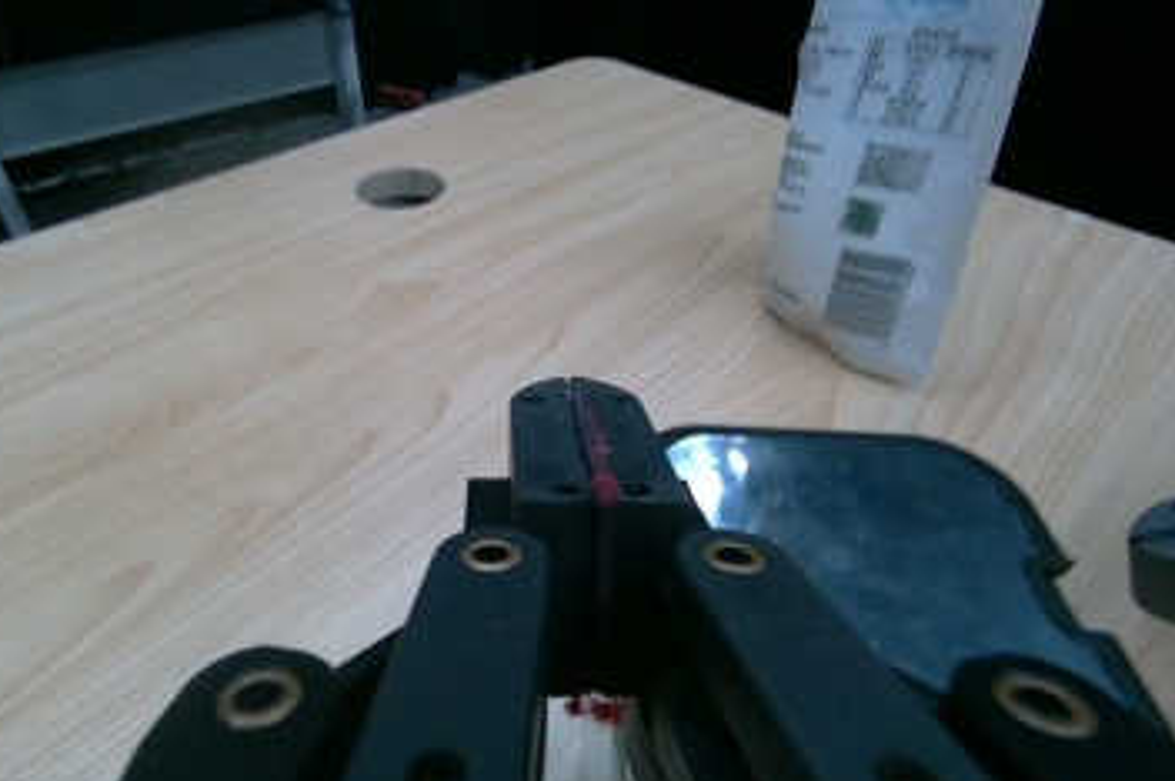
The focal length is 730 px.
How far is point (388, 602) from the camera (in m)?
0.21
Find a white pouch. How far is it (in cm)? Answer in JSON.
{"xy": [912, 61], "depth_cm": 23.4}
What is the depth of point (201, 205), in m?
0.39
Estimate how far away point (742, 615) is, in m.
0.06
